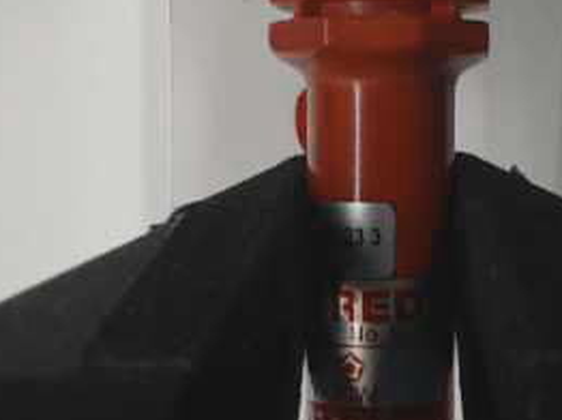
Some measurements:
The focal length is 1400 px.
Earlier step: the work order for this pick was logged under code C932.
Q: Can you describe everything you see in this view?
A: Two dark, angular gripper fingers come in from the left and right, on either side of a glossy red-orange cylindrical object. The object has a wider collar near the top, a silvery label with dark digits, and red lettering that includes 'RED' lower down. The background is pale and plain.
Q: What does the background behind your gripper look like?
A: It is a plain, pale grey-white backdrop with faint vertical lines.
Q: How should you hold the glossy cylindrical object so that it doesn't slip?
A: Firmly, with even pressure from both sides
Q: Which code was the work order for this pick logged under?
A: C932
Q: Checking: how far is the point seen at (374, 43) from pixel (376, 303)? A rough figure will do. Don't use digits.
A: three centimetres
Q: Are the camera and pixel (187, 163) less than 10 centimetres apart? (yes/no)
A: no
